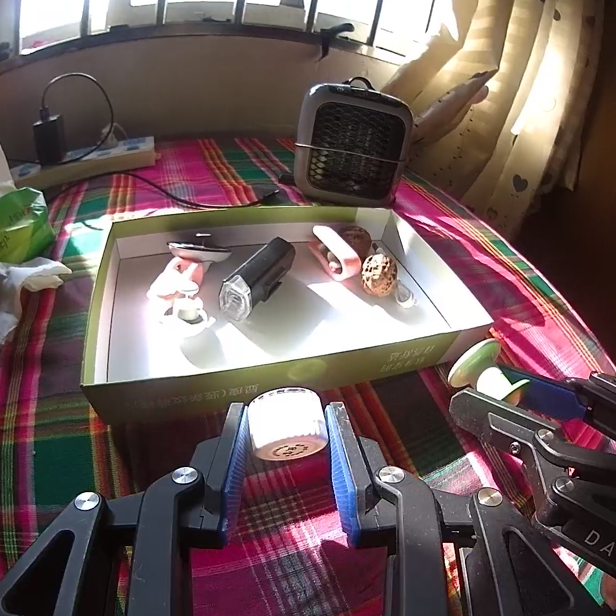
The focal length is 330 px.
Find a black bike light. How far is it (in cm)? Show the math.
Location: (257, 281)
Endpoints: (242, 264), (271, 295)
Size in pixels = √((271 − 242)² + (295 − 264)²) = 42 px
True size ≈ 2.7 cm
Depth = focal length × true size / size in pixels = 330 × 2.7 / 42 = 21.2 cm
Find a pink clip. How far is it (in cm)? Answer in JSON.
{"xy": [333, 259], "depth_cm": 25.0}
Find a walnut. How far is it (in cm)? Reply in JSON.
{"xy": [379, 272], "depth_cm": 22.3}
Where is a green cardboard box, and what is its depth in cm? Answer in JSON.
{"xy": [232, 392], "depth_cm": 14.9}
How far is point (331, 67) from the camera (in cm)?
49.3
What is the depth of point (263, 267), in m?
0.206
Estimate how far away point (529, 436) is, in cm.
9.6
